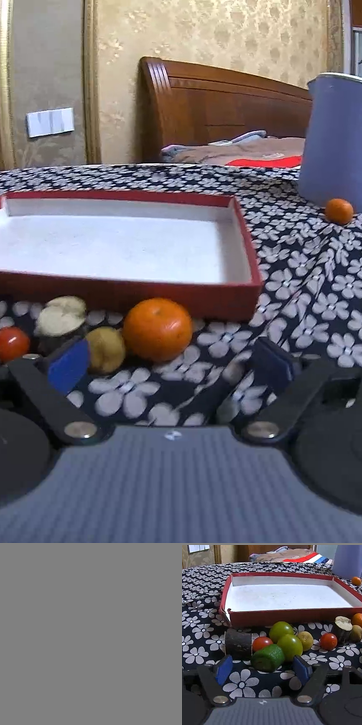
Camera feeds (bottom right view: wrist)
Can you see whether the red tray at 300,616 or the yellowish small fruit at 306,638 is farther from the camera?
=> red tray
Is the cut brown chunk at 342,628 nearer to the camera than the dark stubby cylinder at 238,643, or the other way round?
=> dark stubby cylinder
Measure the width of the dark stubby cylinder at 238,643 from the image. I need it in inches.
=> 1.3
